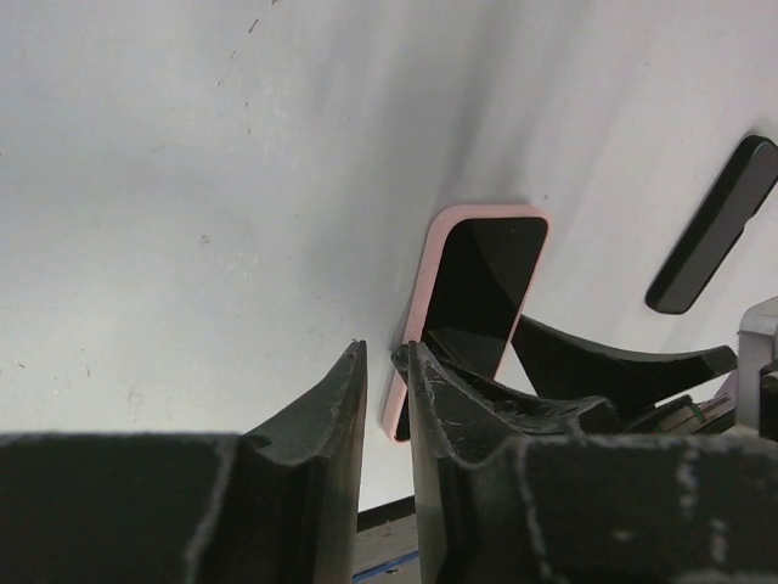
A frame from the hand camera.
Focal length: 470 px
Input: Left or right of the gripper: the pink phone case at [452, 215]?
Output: The pink phone case at [452, 215]? right.
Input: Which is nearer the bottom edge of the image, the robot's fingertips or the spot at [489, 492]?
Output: The spot at [489, 492] is closer to the bottom edge than the robot's fingertips.
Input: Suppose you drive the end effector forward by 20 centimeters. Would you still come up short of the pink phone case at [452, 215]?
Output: no
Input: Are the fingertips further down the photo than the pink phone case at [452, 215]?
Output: Yes.
